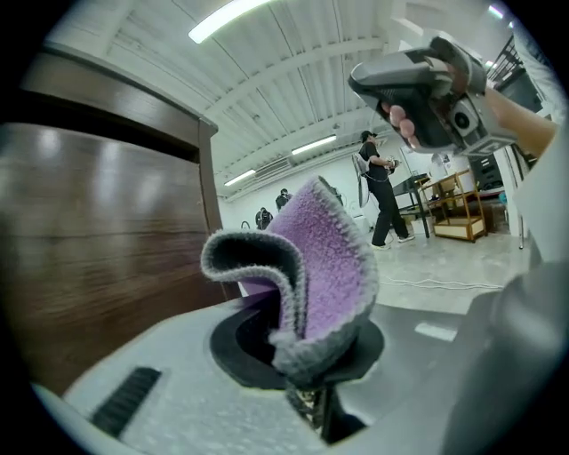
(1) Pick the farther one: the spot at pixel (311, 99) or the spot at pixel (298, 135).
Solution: spot at pixel (298, 135)
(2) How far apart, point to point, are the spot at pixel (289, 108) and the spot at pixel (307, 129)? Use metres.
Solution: 0.81
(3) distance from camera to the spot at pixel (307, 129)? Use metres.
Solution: 2.90
